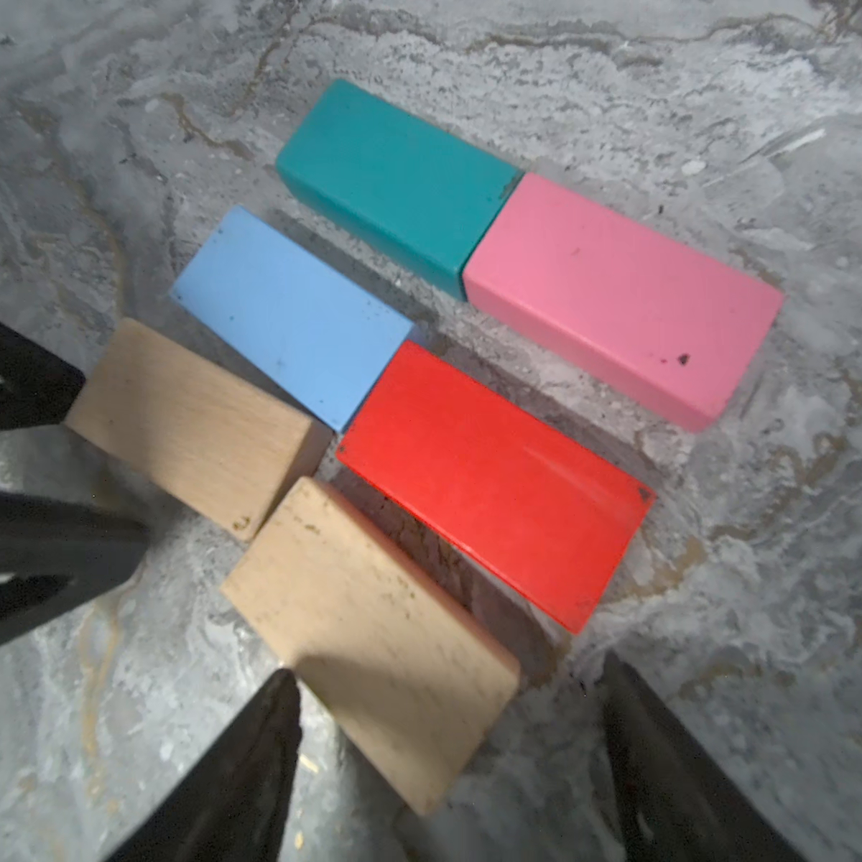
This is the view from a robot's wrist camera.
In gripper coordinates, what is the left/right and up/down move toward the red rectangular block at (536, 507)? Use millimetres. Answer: The gripper should go 15 millimetres to the right and 33 millimetres up.
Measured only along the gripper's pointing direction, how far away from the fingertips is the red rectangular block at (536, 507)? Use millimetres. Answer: Around 13 millimetres forward.
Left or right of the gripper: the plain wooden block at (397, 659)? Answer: Looks like left.
